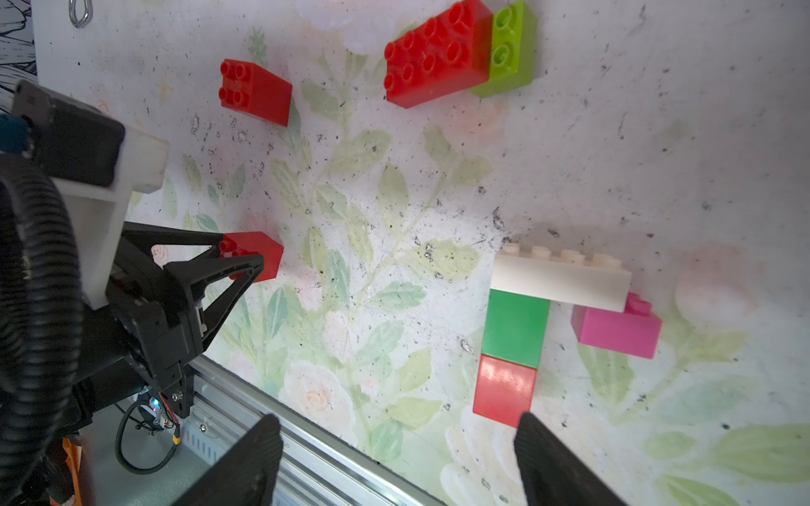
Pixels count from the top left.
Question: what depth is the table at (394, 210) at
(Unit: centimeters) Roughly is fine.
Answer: ~22 cm

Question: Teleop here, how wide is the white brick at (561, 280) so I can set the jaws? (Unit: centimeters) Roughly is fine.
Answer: ~3 cm

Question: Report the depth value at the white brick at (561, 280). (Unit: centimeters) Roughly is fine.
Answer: ~15 cm

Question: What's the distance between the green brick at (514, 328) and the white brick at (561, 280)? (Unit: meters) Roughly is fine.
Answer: ~0.03 m

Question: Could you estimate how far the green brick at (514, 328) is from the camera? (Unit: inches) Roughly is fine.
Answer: ~6 in

